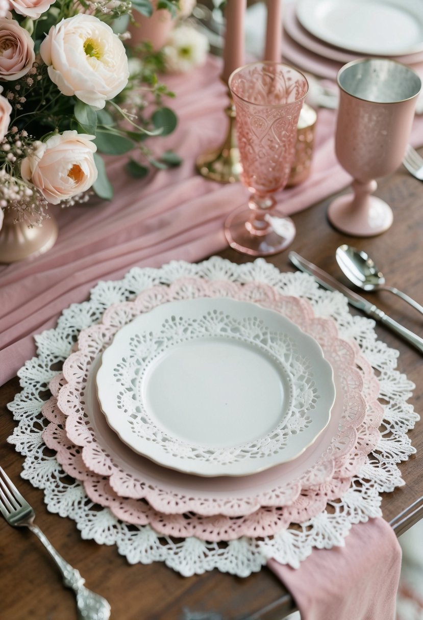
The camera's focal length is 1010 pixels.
distance camera to the pink stemmed glass seen at (265, 153): 104 cm
range the layered lace doily seen at (192, 545) to the pink lace doily seen at (204, 499): 4 cm
the gold candle holder seen at (223, 155) vs the white dinner plate seen at (215, 386) nearer: the white dinner plate
measured distance the white dinner plate seen at (215, 386) to point (351, 134): 32 cm
